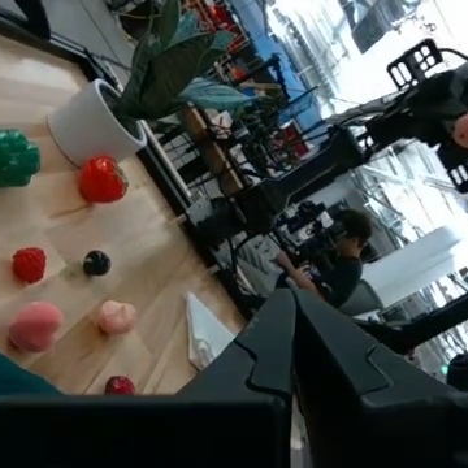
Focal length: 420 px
What's the grasp width for the small red tomato at pixel (104,182)? Report lengths in cm.
5.1
Depth estimate for the pot, please. Report lengths in cm.
48.7
Length of the straight line joining the pot at pixel (90,131) and the small red tomato at pixel (104,182)? Report lengths in cm.
6.6
